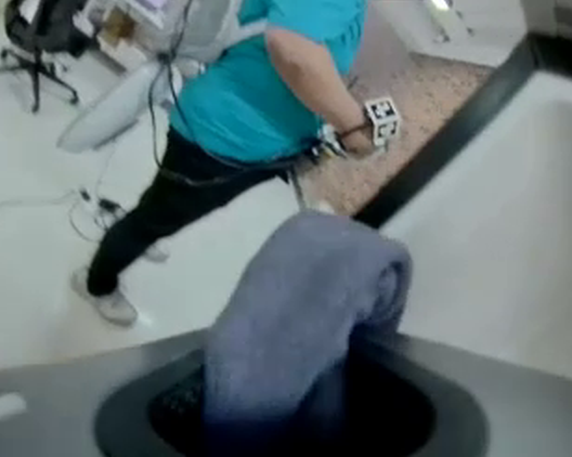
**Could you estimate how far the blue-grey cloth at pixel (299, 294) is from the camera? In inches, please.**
About 3.6 inches.

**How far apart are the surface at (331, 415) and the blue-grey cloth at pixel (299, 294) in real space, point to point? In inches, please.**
I get 2.0 inches.

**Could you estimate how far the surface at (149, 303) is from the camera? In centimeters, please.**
It's 125.3 centimeters away.

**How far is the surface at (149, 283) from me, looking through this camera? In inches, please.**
52.0 inches, roughly.

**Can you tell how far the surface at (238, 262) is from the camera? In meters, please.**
Close to 1.932 meters.

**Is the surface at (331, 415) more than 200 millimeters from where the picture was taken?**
no

